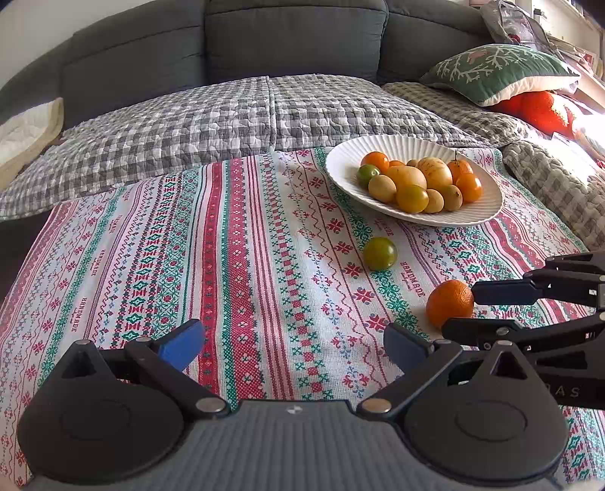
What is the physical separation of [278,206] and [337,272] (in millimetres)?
105

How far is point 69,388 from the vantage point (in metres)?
0.053

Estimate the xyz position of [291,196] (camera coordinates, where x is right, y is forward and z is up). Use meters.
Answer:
(-0.003, 0.305, 0.068)

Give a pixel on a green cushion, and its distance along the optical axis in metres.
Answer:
(499, 72), 0.386 metres

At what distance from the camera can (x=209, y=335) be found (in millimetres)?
189

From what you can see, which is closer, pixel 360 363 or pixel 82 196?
pixel 360 363

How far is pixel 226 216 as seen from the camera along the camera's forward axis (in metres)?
0.291

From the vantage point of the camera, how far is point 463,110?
1.567ft

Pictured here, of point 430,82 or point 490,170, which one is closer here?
point 490,170

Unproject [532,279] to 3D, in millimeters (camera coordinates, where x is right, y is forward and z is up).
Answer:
(162, 139, -14)

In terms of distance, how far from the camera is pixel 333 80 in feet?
2.197

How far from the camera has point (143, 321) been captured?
0.665ft

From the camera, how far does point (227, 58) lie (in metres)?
0.702

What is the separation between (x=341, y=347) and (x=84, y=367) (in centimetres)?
15.0

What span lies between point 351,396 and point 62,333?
0.832 feet

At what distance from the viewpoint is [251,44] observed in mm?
674

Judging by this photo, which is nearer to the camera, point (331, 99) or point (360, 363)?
point (360, 363)

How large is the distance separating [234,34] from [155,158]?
0.625 meters
